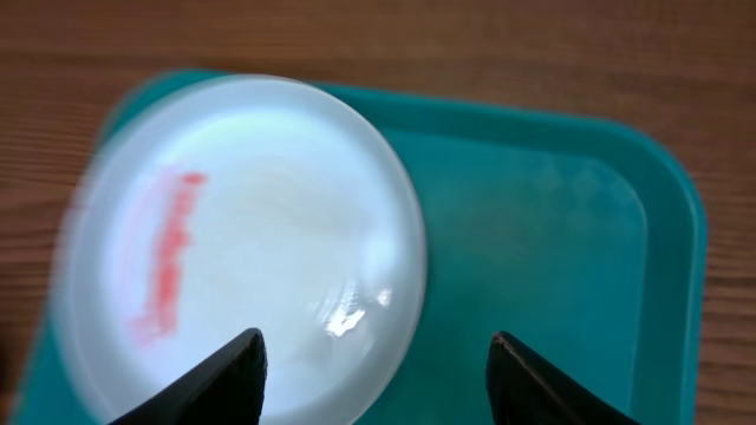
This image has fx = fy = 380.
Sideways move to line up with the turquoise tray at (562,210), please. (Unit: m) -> right 0.086
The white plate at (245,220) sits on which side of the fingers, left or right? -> left
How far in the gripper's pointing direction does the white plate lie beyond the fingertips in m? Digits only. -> 0.105
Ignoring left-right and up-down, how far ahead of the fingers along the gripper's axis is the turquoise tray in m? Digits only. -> 0.088
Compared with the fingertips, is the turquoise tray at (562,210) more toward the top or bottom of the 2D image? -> top
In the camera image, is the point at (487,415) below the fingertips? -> yes
